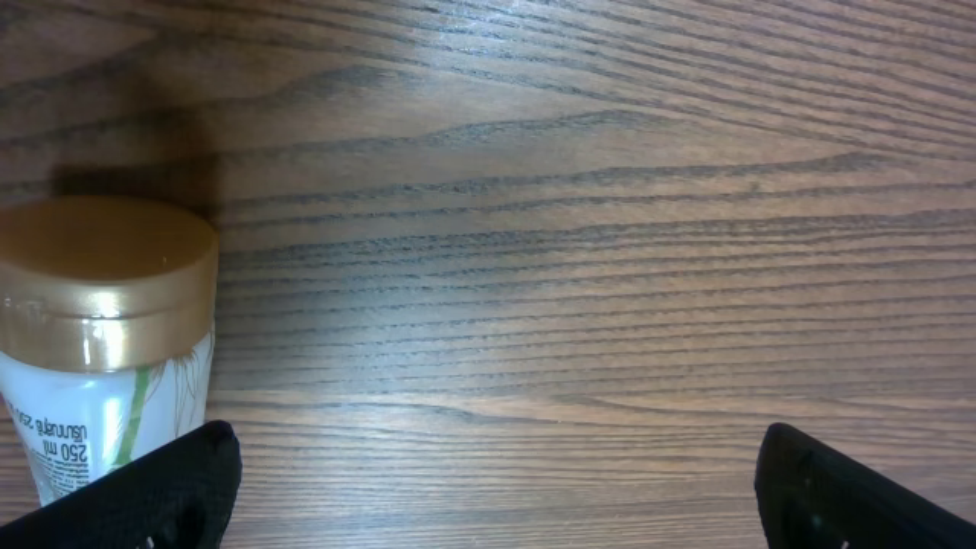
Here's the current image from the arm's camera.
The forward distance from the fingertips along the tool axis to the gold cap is 3.5 cm.
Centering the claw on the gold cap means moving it 8.9 cm to the left and 2.5 cm up.
